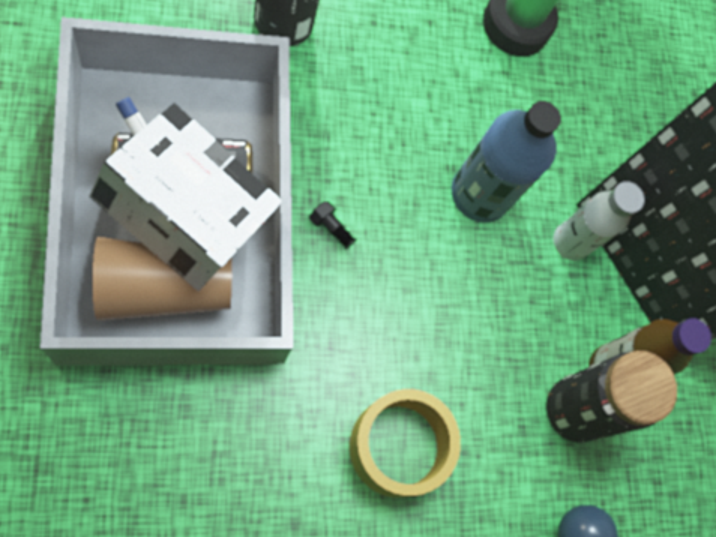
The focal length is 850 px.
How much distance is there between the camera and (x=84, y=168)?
822mm

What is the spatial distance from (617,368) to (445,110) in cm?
35.4

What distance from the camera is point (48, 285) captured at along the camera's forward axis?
71.3 cm

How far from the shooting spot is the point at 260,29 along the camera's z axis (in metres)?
0.89

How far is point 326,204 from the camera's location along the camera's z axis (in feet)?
2.73

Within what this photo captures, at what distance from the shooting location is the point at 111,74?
0.85 metres

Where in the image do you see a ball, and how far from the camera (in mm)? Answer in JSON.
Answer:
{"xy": [587, 534], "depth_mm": 749}

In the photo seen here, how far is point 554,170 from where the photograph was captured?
0.92 metres

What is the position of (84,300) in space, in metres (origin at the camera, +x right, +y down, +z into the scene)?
(-0.245, 0.030, 0.786)

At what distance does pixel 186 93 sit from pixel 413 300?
0.30 metres

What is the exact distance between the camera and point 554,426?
81.8 centimetres

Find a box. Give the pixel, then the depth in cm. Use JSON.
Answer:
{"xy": [183, 195], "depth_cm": 68.9}

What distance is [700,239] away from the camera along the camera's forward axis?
75.2 centimetres

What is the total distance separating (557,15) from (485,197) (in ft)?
0.84

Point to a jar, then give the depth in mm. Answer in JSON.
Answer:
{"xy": [611, 398], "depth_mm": 700}

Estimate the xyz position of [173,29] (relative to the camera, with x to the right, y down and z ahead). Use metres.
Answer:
(-0.168, -0.219, 0.801)
